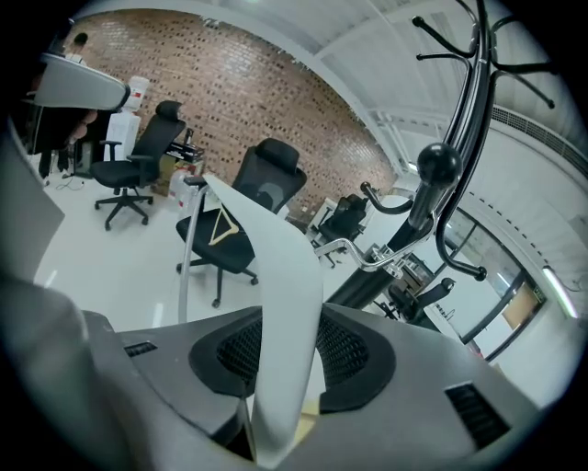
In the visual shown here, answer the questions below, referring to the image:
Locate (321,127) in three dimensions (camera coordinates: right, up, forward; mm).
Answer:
(768, 2562, 2783)

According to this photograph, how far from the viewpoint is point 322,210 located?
14.351ft

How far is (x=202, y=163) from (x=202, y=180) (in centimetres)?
182.7

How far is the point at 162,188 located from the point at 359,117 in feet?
15.719

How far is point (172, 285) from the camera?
1118 mm

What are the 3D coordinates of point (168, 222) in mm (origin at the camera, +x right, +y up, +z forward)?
(-1771, 208, 1703)

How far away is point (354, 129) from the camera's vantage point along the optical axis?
3.028 meters

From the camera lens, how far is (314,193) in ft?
13.030

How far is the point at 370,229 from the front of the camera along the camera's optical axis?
18.123ft

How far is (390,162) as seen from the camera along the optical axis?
4.149 metres

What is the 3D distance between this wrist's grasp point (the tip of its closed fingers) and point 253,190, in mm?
1462

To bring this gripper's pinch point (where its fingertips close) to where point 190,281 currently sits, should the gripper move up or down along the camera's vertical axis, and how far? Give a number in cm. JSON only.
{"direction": "down", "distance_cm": 43.1}

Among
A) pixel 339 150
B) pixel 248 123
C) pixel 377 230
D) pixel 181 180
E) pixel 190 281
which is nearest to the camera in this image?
pixel 190 281

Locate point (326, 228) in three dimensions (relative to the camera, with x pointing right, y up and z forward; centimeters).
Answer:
(86.0, 17.1, 310.5)

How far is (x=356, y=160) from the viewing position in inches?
145.35

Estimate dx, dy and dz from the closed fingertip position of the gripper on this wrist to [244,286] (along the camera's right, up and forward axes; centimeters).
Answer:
(-53.0, -56.7, 152.9)

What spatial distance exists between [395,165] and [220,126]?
5722 mm

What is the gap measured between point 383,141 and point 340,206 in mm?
2805

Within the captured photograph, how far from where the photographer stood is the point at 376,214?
17.758ft

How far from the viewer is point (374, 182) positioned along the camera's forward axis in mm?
4498

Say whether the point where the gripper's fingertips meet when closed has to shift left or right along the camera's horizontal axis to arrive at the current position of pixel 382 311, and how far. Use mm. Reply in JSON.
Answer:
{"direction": "right", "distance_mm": 2384}

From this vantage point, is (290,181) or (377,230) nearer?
(290,181)

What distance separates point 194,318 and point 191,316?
31mm

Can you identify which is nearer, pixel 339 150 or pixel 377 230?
pixel 339 150

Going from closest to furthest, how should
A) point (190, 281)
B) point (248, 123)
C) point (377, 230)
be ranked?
1. point (190, 281)
2. point (248, 123)
3. point (377, 230)

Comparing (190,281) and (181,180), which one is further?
(181,180)

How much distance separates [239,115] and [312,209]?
3152mm
